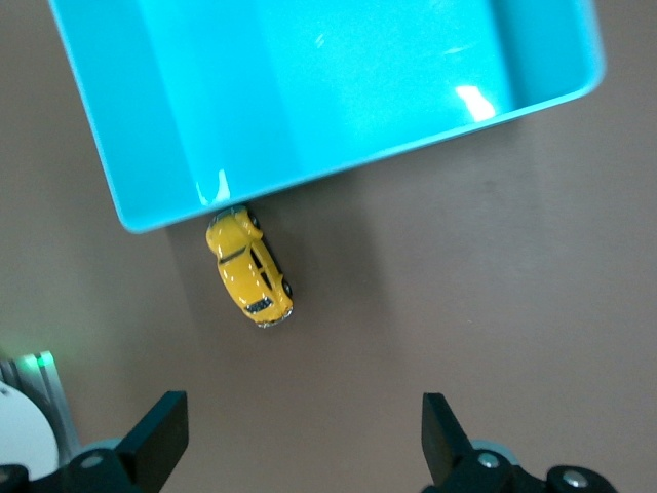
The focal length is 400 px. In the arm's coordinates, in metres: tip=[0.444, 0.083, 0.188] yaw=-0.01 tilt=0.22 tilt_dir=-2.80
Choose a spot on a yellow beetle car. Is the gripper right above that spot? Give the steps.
Yellow beetle car: at (249, 272)
Where the gripper would land: (366, 282)
Gap right in the image: about -0.097 m
Gap up in the image: about 0.015 m
Image right, in the arm's axes = (cos(yaw), sin(yaw)) = (cos(-0.01), sin(-0.01)) = (1.000, -0.010)
Image up, in the arm's axes = (-sin(yaw), cos(yaw)) = (0.010, 1.000)
Move = gap right * image right + gap up * image up = -0.097 * (1.000, -0.010) + 0.015 * (0.010, 1.000) = (-0.097, 0.016) m
New position = tip + move = (0.444, 0.083) + (-0.097, 0.016) = (0.347, 0.099) m
Length of the move = sqrt((-0.097)^2 + 0.016^2) = 0.098 m
Lined up (within 0.02 m)? 0.098 >= 0.02, so no
